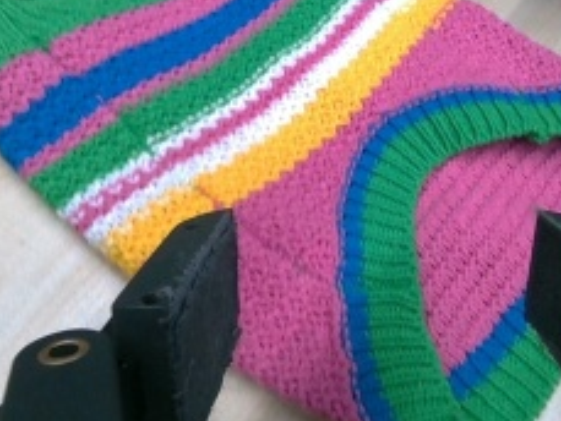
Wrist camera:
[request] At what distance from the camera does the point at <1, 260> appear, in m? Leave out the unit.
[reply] 0.151
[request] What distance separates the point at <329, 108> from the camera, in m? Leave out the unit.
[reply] 0.176
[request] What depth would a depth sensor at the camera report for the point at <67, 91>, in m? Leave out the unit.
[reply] 0.169
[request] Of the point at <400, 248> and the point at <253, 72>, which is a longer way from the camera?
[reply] point at <253, 72>
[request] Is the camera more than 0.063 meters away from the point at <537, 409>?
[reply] yes
